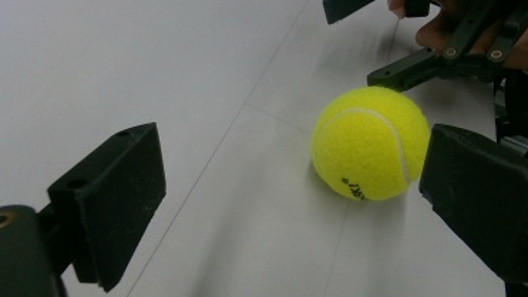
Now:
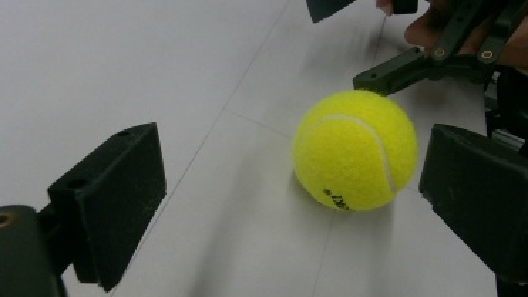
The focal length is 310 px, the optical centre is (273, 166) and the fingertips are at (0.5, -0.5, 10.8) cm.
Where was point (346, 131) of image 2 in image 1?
[364, 123]
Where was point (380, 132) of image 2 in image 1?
[397, 125]
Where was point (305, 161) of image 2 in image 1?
[324, 151]
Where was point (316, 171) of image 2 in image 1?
[335, 160]
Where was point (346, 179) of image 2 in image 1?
[364, 168]
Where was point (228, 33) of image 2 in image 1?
[247, 33]
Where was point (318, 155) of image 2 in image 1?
[337, 145]
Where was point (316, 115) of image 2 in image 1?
[336, 109]
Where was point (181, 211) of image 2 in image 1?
[201, 203]
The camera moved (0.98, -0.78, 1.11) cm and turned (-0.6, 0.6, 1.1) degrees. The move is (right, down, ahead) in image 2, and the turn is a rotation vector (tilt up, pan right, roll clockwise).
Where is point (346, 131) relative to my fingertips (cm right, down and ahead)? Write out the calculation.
In image 1: (364, 123)
Lens distortion: small
Corrected for the turn = (364, 123) rotated by (0.6, -0.6, -1.1) degrees = (360, 118)
Shift in x = 360 - 346 = 14 px
Pixels from centre = 360 - 273 = 87 px
Depth = (focal length * move right - pixels from centre * move ahead) / shift = (310 * 0.98 - 87 * 1.11) / 14 = (303.8 - 96.57) / 14 = 207.23 / 14 = 14.8 cm
Right of the camera = (x - centre x) * depth / focal length = (346 - 273) * 14.8 / 310 = 3.5 cm
Down from the camera = (y - centre y) * depth / focal length = (131 - 166) * 14.8 / 310 = -1.7 cm
From the fingertips = (right, down, depth) - fingertips = (3.5, -1.7, 14.8) - (0.5, -0.5, 10.8) = (3.0, -1.2, 4.0) cm
Between the fingers? no
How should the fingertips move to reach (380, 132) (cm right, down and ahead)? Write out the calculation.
In image 1: (397, 125)
Lens distortion: small, but the shift is too small to rely on once the turn is undone
Estimated depth ≈ 14.3 cm
Right of the camera = (x - centre x) * depth / focal length = (380 - 273) * 14.3 / 310 = 4.9 cm
Down from the camera = (y - centre y) * depth / focal length = (132 - 166) * 14.3 / 310 = -1.6 cm
From the fingertips = (right, down, depth) - fingertips = (4.9, -1.6, 14.3) - (0.5, -0.5, 10.8) = (4.4, -1.1, 3.5) cm
Between the fingers? no
